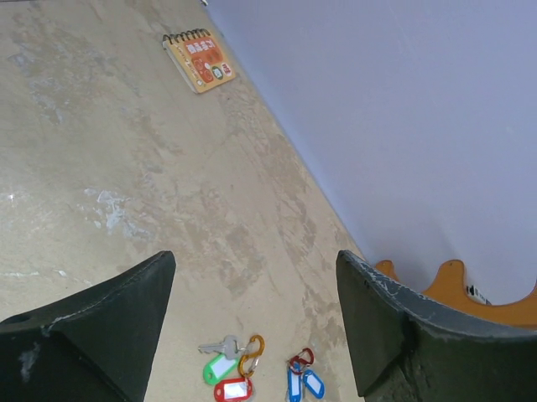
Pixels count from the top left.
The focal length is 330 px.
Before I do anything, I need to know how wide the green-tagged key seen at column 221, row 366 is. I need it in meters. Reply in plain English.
roughly 0.024 m
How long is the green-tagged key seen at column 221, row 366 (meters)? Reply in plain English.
Roughly 0.033 m at its longest.
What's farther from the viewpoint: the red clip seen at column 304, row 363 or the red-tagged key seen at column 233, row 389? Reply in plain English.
That's the red clip.
